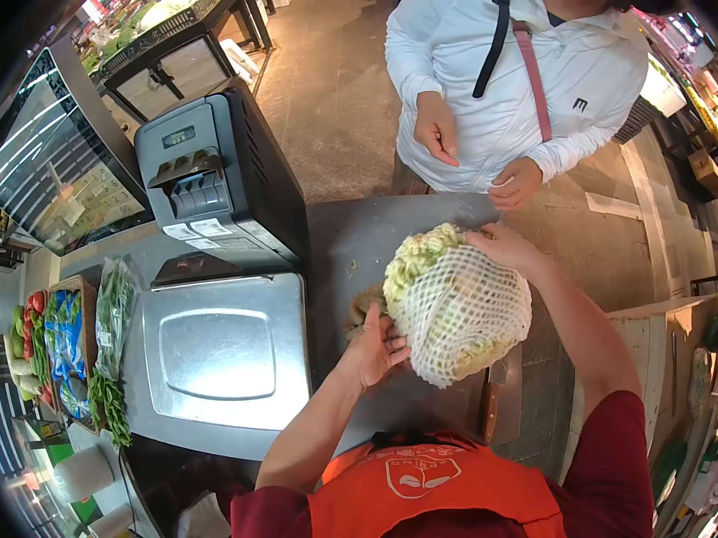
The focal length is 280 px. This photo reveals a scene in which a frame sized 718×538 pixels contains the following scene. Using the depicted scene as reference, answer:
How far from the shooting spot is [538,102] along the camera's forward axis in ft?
1.032

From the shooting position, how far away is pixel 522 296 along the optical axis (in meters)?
0.430

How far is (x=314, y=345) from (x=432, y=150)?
38.2 cm

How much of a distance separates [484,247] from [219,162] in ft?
1.125

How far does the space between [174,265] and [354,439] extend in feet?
1.648

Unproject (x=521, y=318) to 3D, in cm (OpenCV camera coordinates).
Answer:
(28.5, 8.3, 41.8)

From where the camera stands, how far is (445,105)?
1.220ft

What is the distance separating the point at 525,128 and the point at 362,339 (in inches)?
17.72

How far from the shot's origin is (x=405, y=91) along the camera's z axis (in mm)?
405

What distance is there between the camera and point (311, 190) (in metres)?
1.342

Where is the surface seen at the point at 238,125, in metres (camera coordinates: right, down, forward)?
(-0.100, -0.120, 0.190)

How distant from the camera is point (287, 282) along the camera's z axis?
419mm

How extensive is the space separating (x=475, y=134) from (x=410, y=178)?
0.350 m

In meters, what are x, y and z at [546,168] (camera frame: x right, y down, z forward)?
(0.356, -0.203, 0.418)

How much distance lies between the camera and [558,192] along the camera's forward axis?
1324 mm

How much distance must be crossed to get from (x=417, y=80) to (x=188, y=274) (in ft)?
1.797

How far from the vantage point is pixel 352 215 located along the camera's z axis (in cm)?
55.1

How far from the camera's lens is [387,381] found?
0.487m
